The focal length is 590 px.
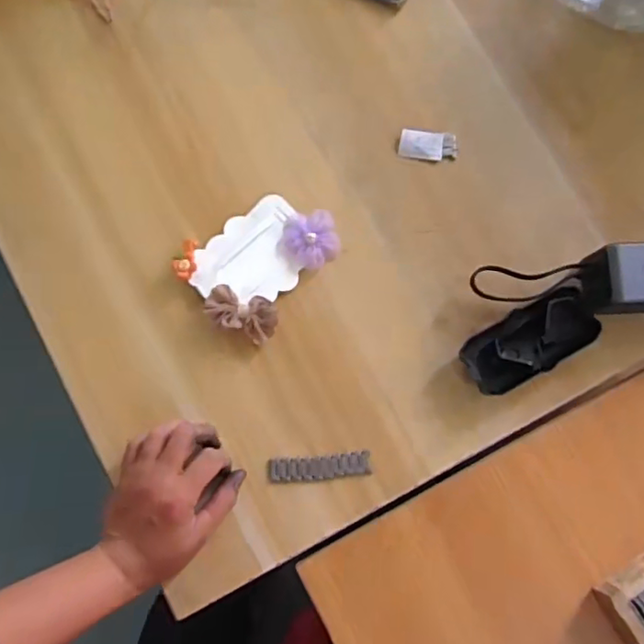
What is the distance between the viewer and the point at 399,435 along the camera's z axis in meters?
0.49

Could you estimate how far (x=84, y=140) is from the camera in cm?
51.5

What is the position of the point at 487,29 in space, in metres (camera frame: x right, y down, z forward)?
(0.149, -0.264, 0.542)

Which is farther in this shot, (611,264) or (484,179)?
(484,179)

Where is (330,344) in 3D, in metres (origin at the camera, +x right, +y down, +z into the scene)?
(0.007, 0.020, 0.497)

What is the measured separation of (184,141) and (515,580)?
1.487ft

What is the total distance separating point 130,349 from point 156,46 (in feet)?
0.89

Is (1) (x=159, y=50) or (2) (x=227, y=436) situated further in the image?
(1) (x=159, y=50)

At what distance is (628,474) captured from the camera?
48.9 centimetres

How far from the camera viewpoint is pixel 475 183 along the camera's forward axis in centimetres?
52.5

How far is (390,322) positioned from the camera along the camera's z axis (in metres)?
0.50

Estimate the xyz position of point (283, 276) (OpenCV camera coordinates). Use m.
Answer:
(-0.033, -0.038, 0.501)

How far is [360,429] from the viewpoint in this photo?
1.597 feet

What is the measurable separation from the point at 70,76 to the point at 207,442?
34.6cm

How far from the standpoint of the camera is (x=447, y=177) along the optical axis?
1.725 ft

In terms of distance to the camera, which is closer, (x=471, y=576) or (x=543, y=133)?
(x=471, y=576)

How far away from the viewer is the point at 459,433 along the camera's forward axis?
19.35 inches

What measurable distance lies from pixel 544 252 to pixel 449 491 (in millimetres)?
216

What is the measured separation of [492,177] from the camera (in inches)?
20.66

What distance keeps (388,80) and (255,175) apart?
147 millimetres

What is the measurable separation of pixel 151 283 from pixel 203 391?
10.3 cm
